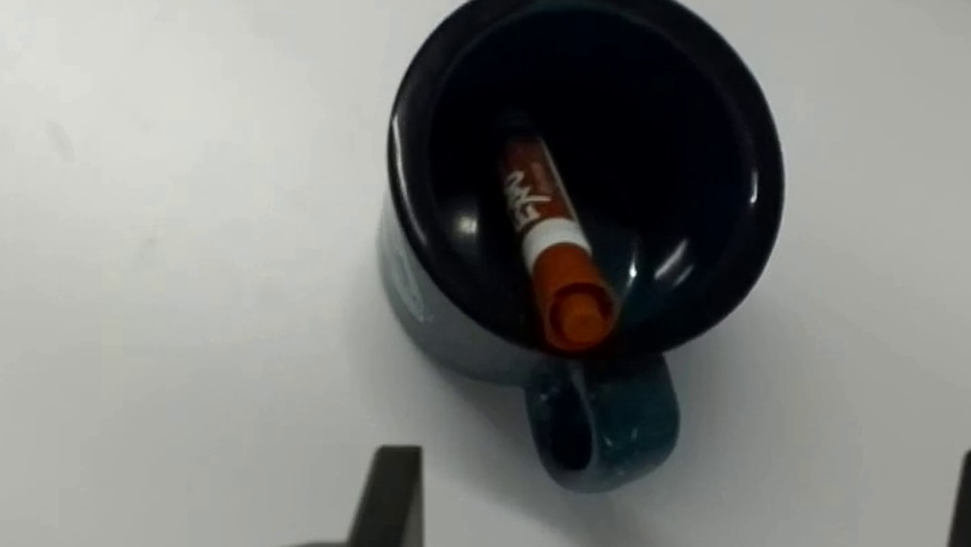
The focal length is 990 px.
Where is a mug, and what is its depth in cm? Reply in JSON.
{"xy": [572, 48], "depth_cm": 27.7}
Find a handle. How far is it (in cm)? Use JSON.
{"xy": [602, 404], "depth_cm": 26.2}
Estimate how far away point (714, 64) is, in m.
0.263
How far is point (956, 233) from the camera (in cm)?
38.2
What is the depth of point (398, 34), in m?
0.348
